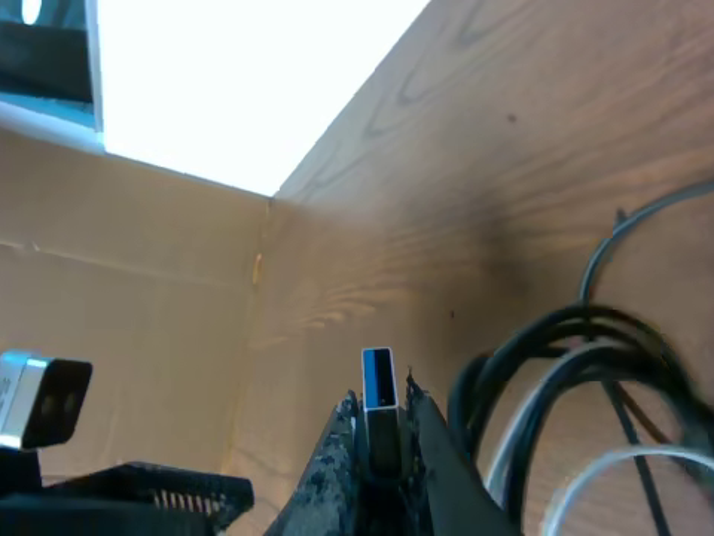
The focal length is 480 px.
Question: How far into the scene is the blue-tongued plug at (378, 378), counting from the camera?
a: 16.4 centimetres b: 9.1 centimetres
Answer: b

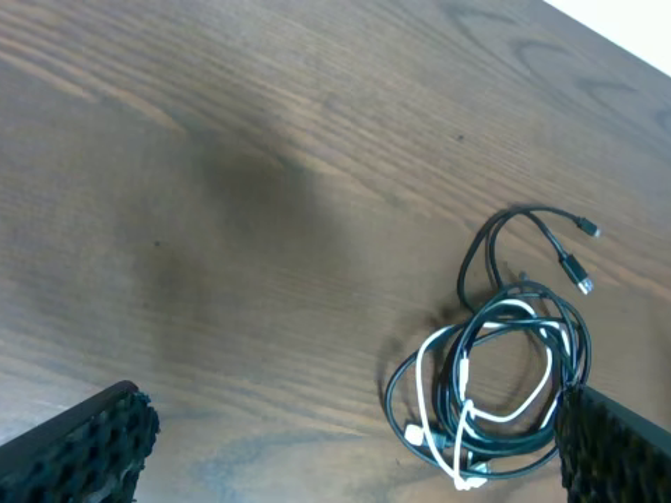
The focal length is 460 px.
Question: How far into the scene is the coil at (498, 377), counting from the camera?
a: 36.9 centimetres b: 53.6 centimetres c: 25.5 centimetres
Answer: a

